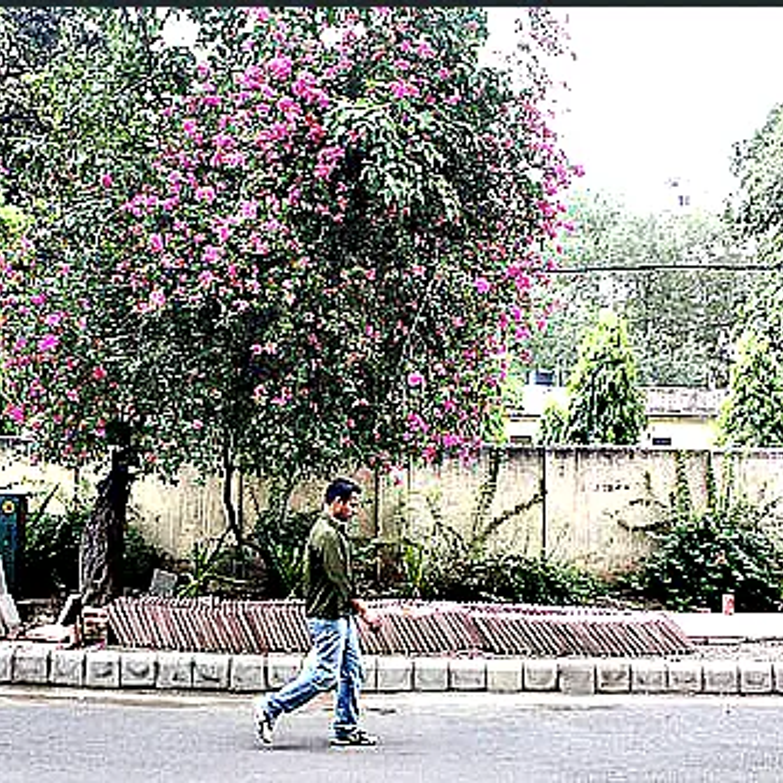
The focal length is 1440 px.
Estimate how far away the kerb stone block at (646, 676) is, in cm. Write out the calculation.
Edge pixels: (629, 676), (668, 676)
True size ≈ 29.9 cm
Apparent size = 668 − 629 = 39 px
Depth = focal length × true size ÷ apparent size = 1440 × 29.9 ÷ 39 = 1104.0 cm
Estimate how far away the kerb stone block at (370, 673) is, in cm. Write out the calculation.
Edge pixels: (369, 655), (369, 691)
True size ≈ 27.4 cm
Apparent size = 691 − 655 = 36 px
Depth = focal length × true size ÷ apparent size = 1440 × 27.4 ÷ 36 = 1096.0 cm
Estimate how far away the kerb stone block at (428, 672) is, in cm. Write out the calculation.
Edge pixels: (413, 674), (448, 674)
True size ≈ 26.8 cm
Apparent size = 448 − 413 = 35 px
Depth = focal length × true size ÷ apparent size = 1440 × 26.8 ÷ 35 = 1102.6 cm
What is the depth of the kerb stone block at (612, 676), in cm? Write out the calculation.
Edge pixels: (594, 676), (631, 676)
True size ≈ 28.8 cm
Apparent size = 631 − 594 = 37 px
Depth = focal length × true size ÷ apparent size = 1440 × 28.8 ÷ 37 = 1120.9 cm
